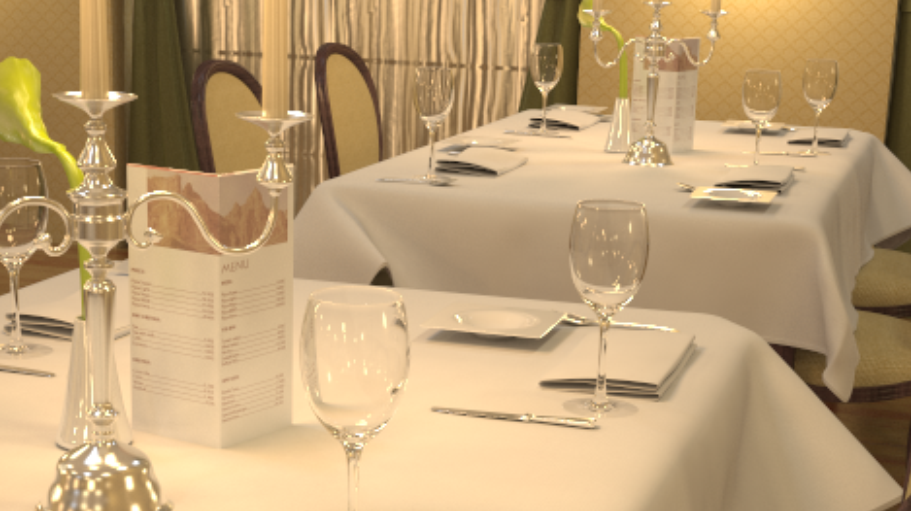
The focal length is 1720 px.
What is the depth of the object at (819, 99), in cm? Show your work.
Edge pixels: (815, 59), (815, 157)
Actual size ≈ 24.2 cm
Size in the image = 157 − 59 = 98 px
Depth = focal length × actual size ÷ size in the image = 1720 × 24.2 ÷ 98 = 424.7 cm
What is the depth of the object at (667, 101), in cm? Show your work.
Edge pixels: (678, 38), (669, 152)
Actual size ≈ 27.9 cm
Size in the image = √((678 − 669)² + (152 − 38)²) = 114 px
Depth = focal length × actual size ÷ size in the image = 1720 × 27.9 ÷ 114 = 420.9 cm
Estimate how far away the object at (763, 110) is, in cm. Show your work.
Edge pixels: (757, 68), (757, 162)
Actual size ≈ 21.1 cm
Size in the image = 162 − 68 = 94 px
Depth = focal length × actual size ÷ size in the image = 1720 × 21.1 ÷ 94 = 386.1 cm
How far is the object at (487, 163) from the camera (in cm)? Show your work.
Edge pixels: (436, 156), (525, 162)
Actual size ≈ 20.0 cm
Size in the image = √((525 − 436)² + (162 − 156)²) = 89 px
Depth = focal length × actual size ÷ size in the image = 1720 × 20.0 ÷ 89 = 386.5 cm
